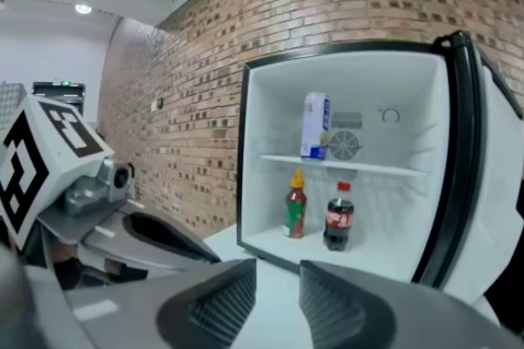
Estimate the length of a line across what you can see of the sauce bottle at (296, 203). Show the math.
Real span ≈ 17.2 cm
Edge pixels: (296, 171), (296, 237)
Span in the image = 237 - 171 = 66 px
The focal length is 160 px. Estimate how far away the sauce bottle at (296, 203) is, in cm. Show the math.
Distance = focal length × real span / span in the image = 160 × 17.2 / 66 = 41.7 cm
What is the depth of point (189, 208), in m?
1.21
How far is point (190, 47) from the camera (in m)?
0.99
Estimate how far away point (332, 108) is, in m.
0.45
